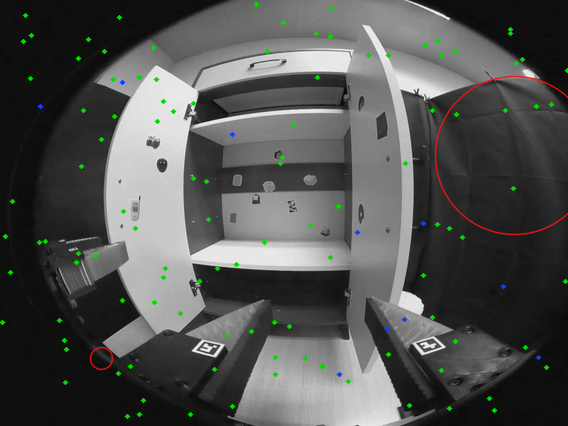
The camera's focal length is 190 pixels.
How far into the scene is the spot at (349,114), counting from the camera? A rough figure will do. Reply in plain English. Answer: Maybe 40cm.
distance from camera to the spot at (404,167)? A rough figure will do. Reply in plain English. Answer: Estimated at 16cm.
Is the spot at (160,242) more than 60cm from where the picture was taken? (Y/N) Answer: N
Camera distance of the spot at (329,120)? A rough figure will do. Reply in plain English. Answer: Around 49cm.
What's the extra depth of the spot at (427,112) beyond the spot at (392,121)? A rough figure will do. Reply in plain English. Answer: My estimate is 64cm.
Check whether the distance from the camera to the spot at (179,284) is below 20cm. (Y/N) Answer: N
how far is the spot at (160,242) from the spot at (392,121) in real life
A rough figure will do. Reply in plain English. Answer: Close to 53cm.
